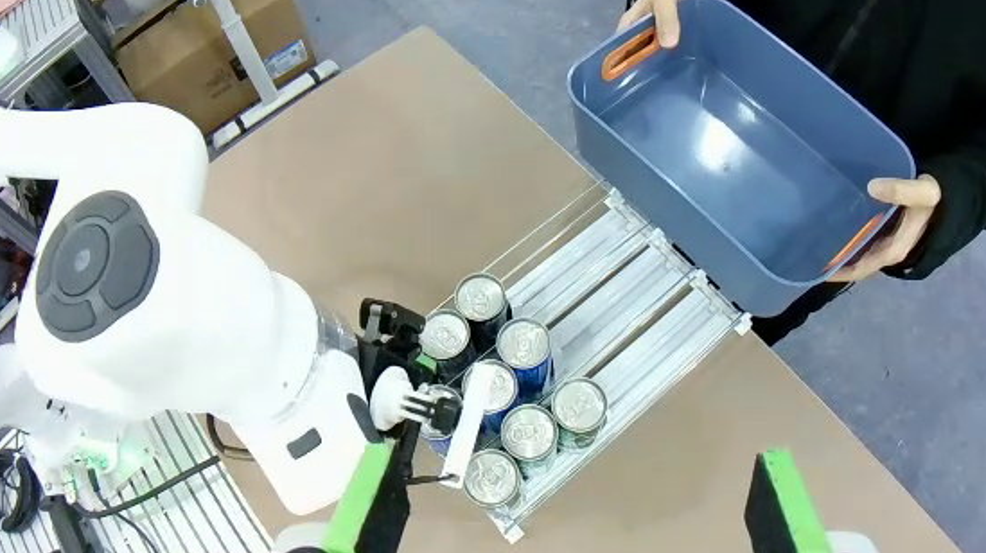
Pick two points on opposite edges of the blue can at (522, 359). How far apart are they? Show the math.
Physical size ≈ 4.5 cm
Edge pixels: (503, 362), (551, 356)
Size in pixels = √((551 − 503)² + (362 − 356)²) = 48 px
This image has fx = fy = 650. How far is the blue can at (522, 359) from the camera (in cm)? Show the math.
Depth = focal length × physical size ÷ size in pixels = 650 × 4.5 ÷ 48 = 60.9 cm
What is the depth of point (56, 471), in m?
0.726
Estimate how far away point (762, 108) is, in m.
0.628
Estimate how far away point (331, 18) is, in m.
2.123
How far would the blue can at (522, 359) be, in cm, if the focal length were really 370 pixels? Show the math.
Depth = focal length × physical size ÷ size in pixels = 370 × 4.5 ÷ 48 = 34.7 cm
